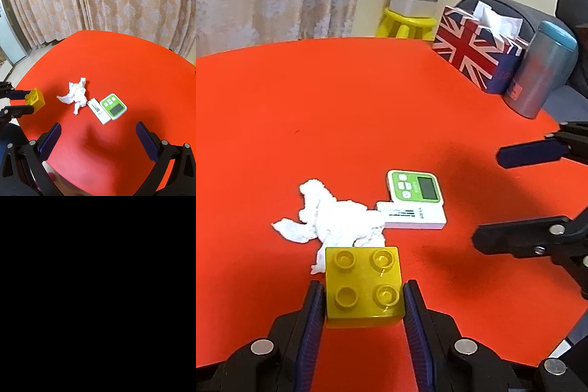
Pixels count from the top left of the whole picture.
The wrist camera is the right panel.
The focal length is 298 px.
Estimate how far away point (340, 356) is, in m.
0.171
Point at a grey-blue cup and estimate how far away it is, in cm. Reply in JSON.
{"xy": [545, 69], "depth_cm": 34.1}
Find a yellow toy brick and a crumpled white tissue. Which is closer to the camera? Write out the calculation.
Yellow toy brick: at (364, 287), depth: about 11.7 cm
Crumpled white tissue: at (329, 219), depth: about 20.7 cm
Compare the depths: 11.7 < 20.7
Closer: yellow toy brick
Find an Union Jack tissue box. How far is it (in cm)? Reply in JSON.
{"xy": [477, 50], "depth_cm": 40.2}
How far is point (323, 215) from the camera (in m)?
0.206
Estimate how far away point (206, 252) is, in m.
0.193
